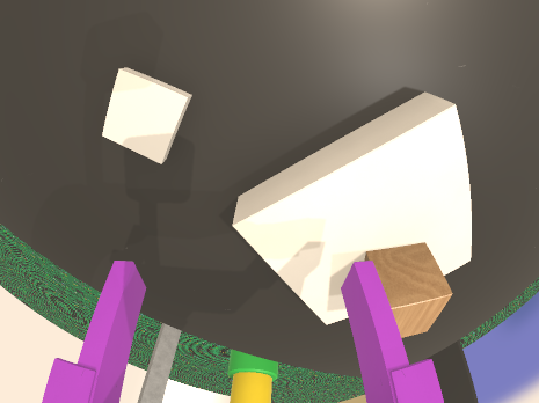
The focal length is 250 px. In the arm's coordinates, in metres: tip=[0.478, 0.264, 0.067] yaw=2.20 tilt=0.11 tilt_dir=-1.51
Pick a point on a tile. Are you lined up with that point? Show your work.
Tile: at (144, 114)
Going straight down, the gripper lands at: (250, 226)
Offset right in the picture ≈ -0.070 m
Offset up in the picture ≈ 0.064 m
Picture right, in the arm's axes = (cos(yaw), sin(yaw)) = (cos(2.20), sin(2.20)) = (-0.589, 0.808)
Picture up, in the arm's axes = (-sin(yaw), cos(yaw)) = (-0.808, -0.589)
Move = offset right × picture right + offset up × picture up = -0.070 × (-0.589, 0.808) + 0.064 × (-0.808, -0.589) = (-0.010, -0.094) m
New position = tip + move = (0.478, 0.264) + (-0.010, -0.094) = (0.468, 0.170) m
Length of the move = √((-0.010)² + (-0.094)²) = 0.095 m
Lined up (within 0.02 m)? 0.095 ≥ 0.02, so no
